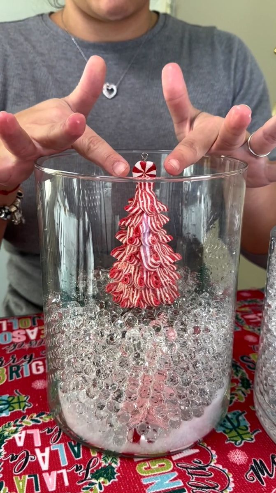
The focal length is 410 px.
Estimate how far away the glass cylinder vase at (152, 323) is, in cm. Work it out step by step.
Endpoints: (138, 152), (138, 456)
Physical span ≈ 25.8 cm
Span in the image = 456 − 152 = 304 px
Distance = focal length × physical span ÷ span in the image = 410 × 25.8 ÷ 304 = 34.8 cm
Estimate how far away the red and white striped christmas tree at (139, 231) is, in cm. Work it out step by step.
Endpoints: (146, 153), (134, 308)
Physical span ≈ 13.3 cm
Span in the image = √((146 − 134)² + (308 − 153)²) = 155 px
Distance = focal length × physical span ÷ span in the image = 410 × 13.3 ÷ 155 = 35.2 cm
